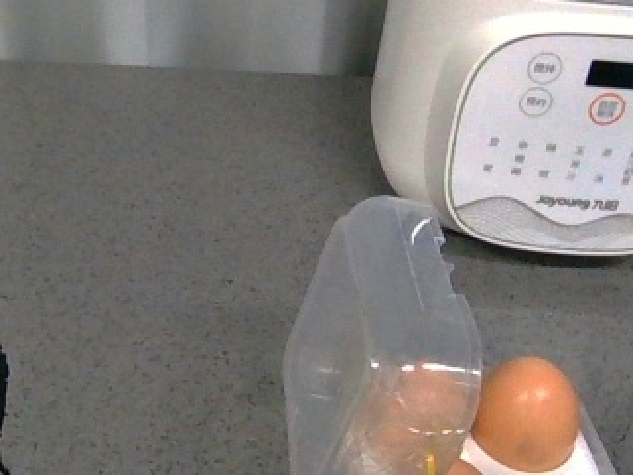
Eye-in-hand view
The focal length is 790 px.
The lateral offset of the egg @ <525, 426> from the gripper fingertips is 95 millimetres right.
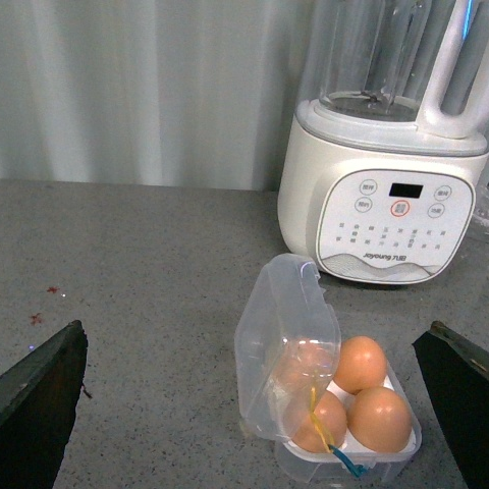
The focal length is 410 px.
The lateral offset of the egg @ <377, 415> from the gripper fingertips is 97 millimetres right.
